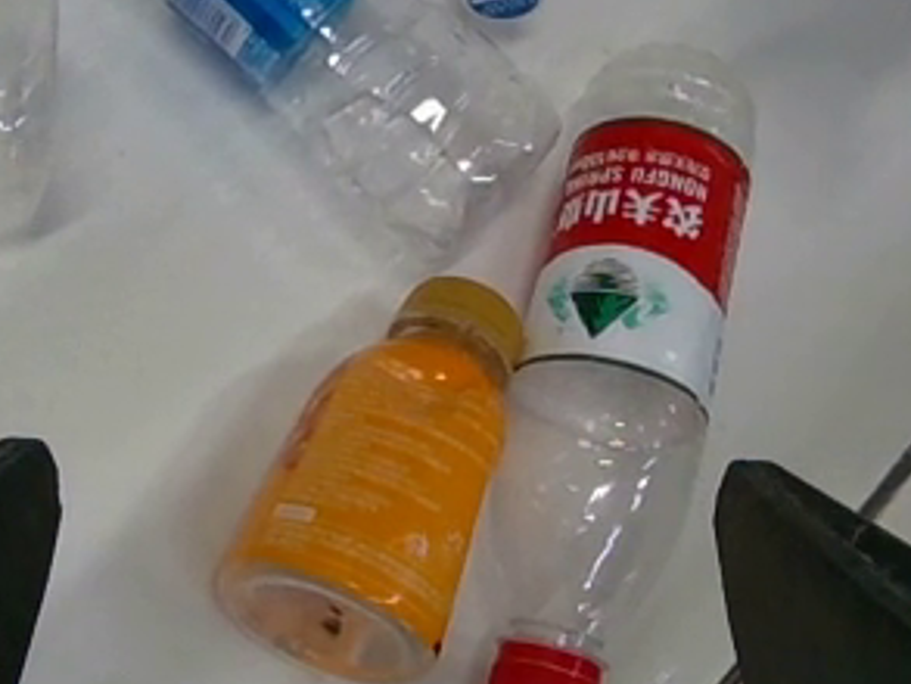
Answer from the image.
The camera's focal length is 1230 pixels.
Determine the length of the bottle at (343, 567).
A: 12.2 centimeters
B: 112.7 centimeters
C: 53.8 centimeters
D: 25.7 centimeters
=> A
Do you know how wide the bottle at (343, 567) is?
A: 1.6 centimeters
B: 3.0 centimeters
C: 5.5 centimeters
=> C
What is the depth value of the bottle at (343, 567)?
A: 30.5 centimeters
B: 43.7 centimeters
=> A
